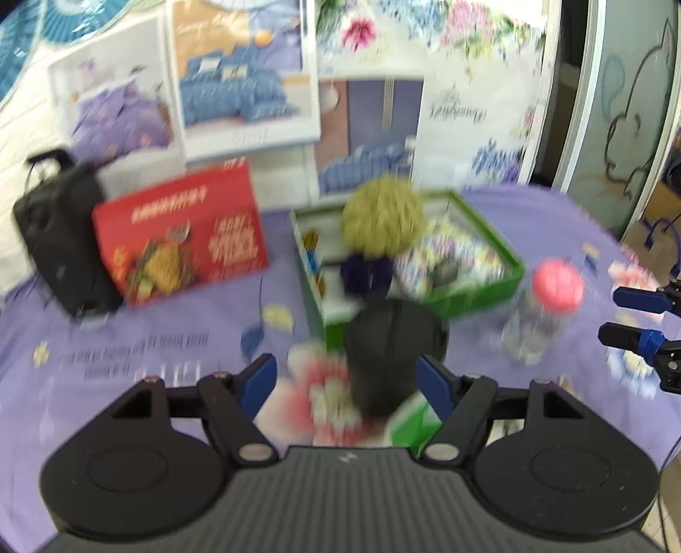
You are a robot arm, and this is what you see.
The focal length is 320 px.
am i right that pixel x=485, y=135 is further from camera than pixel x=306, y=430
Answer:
Yes
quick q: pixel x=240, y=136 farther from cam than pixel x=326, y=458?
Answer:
Yes
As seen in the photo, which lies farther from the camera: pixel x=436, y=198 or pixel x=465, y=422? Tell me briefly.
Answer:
Pixel x=436, y=198, I'd say.
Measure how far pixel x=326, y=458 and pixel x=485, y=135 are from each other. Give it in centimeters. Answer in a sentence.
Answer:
It's about 64 cm.
